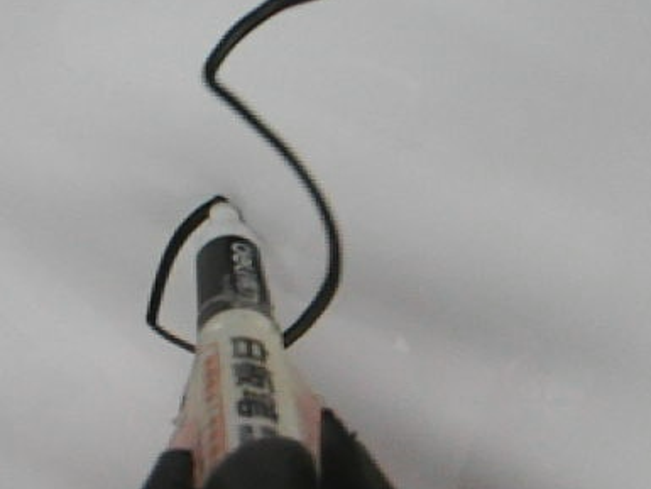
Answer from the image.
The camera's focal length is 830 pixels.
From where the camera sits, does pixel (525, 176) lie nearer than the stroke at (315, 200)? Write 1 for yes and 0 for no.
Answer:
1
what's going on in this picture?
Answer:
a gripper is holding a marker against a pale surface with a curvy black line drawn on it.
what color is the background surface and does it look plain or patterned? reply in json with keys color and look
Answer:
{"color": "white", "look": "plain"}
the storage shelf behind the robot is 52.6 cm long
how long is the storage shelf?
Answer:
the storage shelf is 52.6 cm long.
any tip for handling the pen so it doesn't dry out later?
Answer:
cap it tightly after use
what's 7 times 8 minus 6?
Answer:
it's 50
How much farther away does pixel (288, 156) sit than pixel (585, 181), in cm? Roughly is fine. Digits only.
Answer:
3
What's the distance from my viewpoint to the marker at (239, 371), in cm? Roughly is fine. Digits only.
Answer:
12
